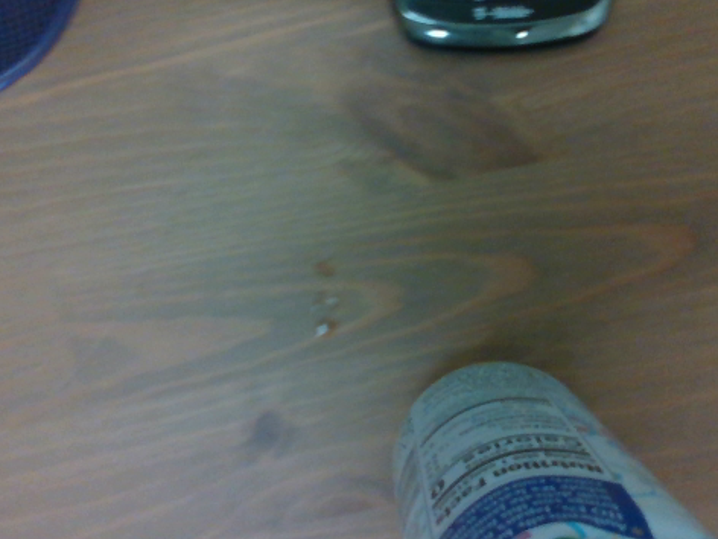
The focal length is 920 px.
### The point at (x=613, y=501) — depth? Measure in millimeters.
163 millimeters

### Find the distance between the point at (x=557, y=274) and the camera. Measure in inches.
10.3 inches

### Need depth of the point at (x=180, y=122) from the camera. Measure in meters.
0.260 meters

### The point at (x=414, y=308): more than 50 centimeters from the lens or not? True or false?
false

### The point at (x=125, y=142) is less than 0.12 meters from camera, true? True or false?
false

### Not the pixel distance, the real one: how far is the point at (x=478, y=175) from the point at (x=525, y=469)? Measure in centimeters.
10.5 centimeters

